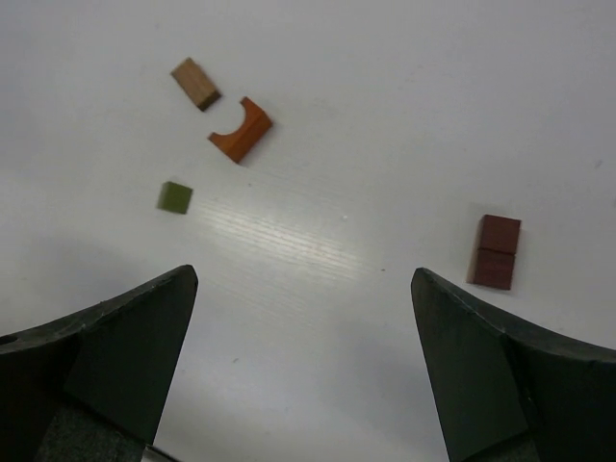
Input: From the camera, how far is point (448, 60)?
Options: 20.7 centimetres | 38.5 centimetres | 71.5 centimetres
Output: 38.5 centimetres
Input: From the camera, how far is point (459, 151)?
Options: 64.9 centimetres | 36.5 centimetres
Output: 36.5 centimetres
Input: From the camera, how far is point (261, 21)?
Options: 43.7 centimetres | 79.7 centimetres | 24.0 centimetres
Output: 43.7 centimetres
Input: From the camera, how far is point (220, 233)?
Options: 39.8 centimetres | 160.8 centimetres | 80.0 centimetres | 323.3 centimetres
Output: 39.8 centimetres
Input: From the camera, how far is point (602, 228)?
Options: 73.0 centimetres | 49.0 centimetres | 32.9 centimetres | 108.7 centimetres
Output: 32.9 centimetres
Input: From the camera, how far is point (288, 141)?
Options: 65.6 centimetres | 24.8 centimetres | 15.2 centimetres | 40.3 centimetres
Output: 40.3 centimetres
